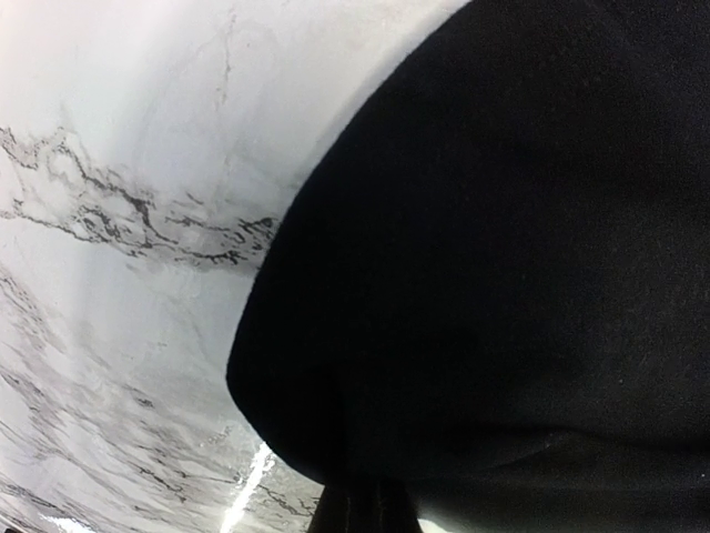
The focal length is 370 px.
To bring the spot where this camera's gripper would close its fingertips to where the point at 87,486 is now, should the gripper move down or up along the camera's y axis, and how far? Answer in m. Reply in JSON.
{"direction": "down", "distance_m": 0.027}

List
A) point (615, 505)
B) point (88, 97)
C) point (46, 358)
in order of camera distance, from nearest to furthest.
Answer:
point (88, 97) → point (46, 358) → point (615, 505)

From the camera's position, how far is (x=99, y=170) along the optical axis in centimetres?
6.2

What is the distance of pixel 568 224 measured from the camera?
70mm

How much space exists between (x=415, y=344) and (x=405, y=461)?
3.5 centimetres

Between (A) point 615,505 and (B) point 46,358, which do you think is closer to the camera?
(B) point 46,358

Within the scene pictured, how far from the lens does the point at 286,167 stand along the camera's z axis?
0.07 m

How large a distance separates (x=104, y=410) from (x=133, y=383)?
0.72 inches

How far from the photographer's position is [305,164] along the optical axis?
65 mm

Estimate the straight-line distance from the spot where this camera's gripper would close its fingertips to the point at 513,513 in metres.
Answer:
0.07

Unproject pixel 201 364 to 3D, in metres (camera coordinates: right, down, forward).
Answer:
(-0.037, 0.021, 0.080)

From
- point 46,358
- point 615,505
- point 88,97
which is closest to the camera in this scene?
point 88,97

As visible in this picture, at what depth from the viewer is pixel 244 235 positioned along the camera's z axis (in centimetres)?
6.9

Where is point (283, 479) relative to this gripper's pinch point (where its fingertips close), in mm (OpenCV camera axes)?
(-24, 6, 2)

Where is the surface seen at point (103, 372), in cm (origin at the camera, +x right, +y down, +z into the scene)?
(-6.8, 2.6, 8.0)

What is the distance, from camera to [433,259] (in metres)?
0.07

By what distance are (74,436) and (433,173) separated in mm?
130

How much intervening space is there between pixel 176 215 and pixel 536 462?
4.66 inches

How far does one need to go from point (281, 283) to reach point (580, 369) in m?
0.08

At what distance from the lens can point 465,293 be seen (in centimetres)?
7.5

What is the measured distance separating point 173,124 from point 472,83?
0.183 feet

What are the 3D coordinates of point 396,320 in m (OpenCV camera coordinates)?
(0.007, 0.009, 0.076)

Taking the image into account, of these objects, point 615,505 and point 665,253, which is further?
point 615,505

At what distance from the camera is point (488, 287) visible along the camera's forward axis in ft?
0.24

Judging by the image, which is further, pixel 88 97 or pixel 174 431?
pixel 174 431

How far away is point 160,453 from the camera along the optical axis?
0.09 m

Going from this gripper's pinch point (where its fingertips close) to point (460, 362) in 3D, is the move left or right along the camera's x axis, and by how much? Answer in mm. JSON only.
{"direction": "right", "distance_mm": 21}
